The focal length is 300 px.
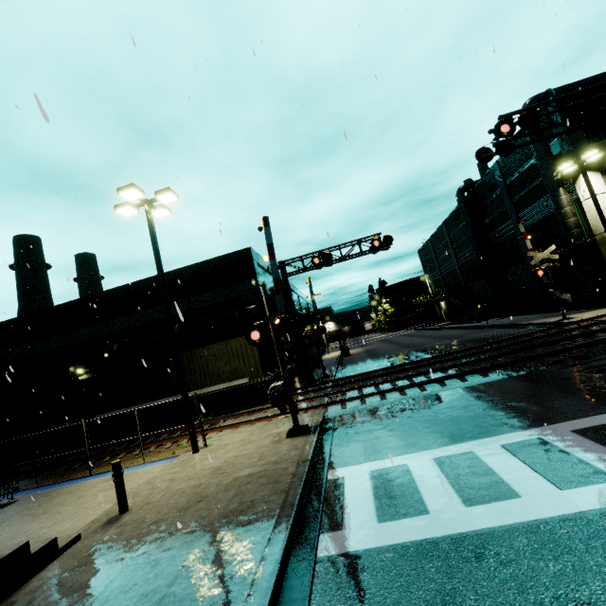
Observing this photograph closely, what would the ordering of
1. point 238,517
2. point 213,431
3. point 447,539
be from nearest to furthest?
point 447,539, point 238,517, point 213,431

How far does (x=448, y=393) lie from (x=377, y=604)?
351 inches

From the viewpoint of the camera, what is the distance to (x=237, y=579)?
406cm

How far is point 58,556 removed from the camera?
5.91 meters

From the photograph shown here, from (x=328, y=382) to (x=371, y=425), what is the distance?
9.45 metres

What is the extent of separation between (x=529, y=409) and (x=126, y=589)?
9.24 metres

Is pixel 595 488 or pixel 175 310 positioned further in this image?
pixel 175 310

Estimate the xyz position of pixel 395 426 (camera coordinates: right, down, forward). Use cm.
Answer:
(278, 372, 913)

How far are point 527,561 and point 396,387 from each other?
353 inches

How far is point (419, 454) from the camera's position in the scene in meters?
6.89

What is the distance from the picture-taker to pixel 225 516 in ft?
19.1

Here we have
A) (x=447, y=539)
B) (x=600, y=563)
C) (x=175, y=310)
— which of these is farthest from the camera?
(x=175, y=310)

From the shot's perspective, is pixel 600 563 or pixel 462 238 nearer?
pixel 600 563

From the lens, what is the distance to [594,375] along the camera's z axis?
9.13 meters

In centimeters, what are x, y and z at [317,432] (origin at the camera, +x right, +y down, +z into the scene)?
(46, 409, 958)

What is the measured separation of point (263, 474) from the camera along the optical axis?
7.36 meters

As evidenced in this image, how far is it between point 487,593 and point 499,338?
2168cm

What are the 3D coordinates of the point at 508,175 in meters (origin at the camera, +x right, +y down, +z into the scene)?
(19.00, -11.75, 27.95)

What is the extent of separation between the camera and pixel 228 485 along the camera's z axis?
286 inches

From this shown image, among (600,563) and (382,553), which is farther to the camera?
(382,553)

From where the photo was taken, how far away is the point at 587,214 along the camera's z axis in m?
20.7

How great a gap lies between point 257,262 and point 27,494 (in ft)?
58.6

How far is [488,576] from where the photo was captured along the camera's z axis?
137 inches
